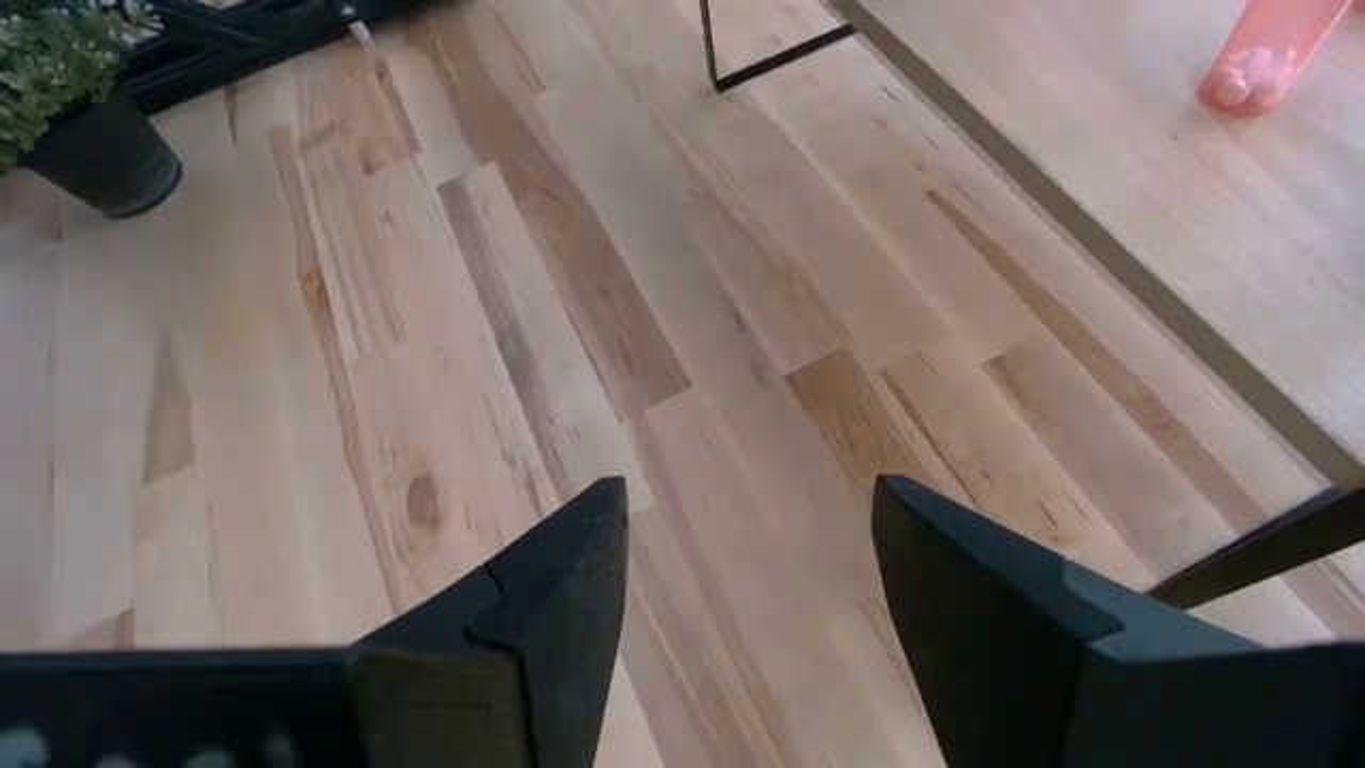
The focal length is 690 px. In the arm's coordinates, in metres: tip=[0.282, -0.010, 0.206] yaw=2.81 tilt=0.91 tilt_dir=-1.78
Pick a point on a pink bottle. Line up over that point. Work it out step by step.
Pink bottle: pixel (1229, 92)
Where the gripper would land: (803, 687)
Error right in the picture: about 0.156 m
Error up in the picture: about 0.156 m
Picture right, in the arm's axes = (cos(yaw), sin(yaw)) = (cos(2.81), sin(2.81)) = (-0.946, 0.326)
Picture up, in the arm's axes = (-sin(yaw), cos(yaw)) = (-0.326, -0.946)
Move = error right * picture right + error up * picture up = 0.156 * (-0.946, 0.326) + 0.156 * (-0.326, -0.946) = (-0.198, -0.097) m
Target = tip + move = (0.282, -0.010) + (-0.198, -0.097) = (0.084, -0.107) m
Distance to move = sqrt((-0.198)^2 + (-0.097)^2) = 0.220 m
Lined up before the move (within 0.02 m)? 0.220 >= 0.02, so no
